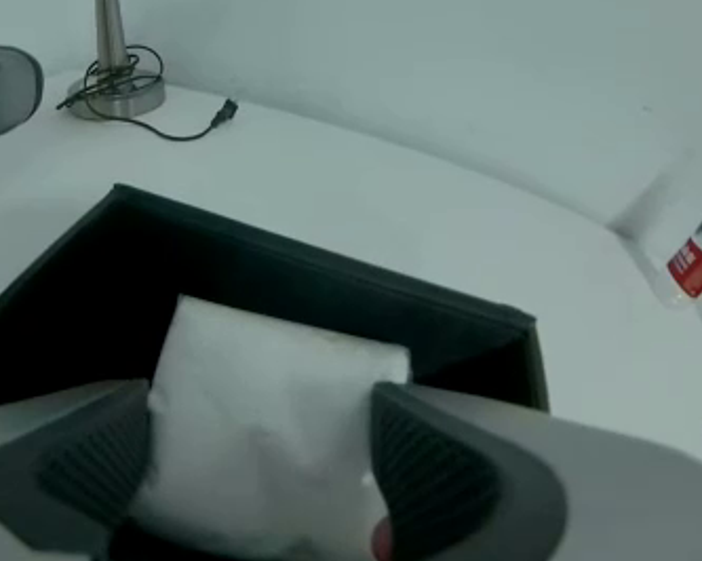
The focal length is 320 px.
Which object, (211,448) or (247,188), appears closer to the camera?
(211,448)

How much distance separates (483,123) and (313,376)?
0.43 m

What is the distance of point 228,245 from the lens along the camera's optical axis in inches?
5.05

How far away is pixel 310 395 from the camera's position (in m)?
0.10

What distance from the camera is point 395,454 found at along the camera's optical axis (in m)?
0.09

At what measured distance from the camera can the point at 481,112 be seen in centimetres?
39.8

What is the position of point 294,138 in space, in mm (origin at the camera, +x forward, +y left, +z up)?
(377, 66, 181)

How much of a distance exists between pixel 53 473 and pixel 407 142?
49.3cm

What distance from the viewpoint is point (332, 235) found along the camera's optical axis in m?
0.28

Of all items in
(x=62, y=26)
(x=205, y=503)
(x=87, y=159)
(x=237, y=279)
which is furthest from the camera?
(x=62, y=26)

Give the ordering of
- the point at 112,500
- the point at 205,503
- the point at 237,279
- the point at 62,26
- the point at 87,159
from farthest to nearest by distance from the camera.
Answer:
the point at 62,26 → the point at 87,159 → the point at 237,279 → the point at 205,503 → the point at 112,500

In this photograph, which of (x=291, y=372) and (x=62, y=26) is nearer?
(x=291, y=372)

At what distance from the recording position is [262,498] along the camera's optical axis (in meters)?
0.09

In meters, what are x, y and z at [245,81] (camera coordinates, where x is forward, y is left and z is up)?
(0.420, 0.152, 0.314)

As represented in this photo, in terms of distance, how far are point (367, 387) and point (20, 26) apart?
2.484 feet

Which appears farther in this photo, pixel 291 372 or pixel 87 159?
pixel 87 159

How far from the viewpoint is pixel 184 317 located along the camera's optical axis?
0.10m

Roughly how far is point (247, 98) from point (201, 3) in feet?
0.57

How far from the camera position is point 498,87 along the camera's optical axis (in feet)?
1.21

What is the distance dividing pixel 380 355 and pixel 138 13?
640 millimetres

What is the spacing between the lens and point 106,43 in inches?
10.37

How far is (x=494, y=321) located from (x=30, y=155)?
1.501 ft

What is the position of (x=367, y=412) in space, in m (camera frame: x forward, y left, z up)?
(0.098, -0.006, -0.040)
